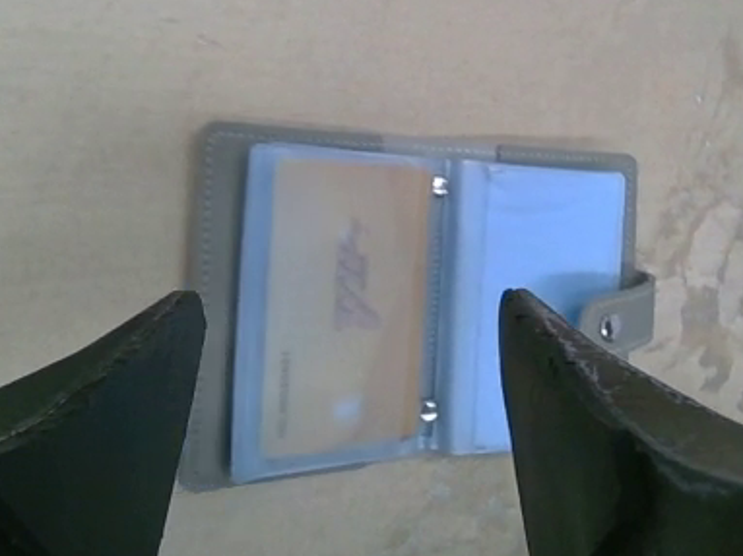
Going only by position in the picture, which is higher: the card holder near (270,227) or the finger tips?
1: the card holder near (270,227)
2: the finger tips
1
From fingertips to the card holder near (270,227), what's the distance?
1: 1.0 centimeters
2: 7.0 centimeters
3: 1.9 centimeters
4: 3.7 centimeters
2
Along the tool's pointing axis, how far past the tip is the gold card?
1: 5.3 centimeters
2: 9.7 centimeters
1
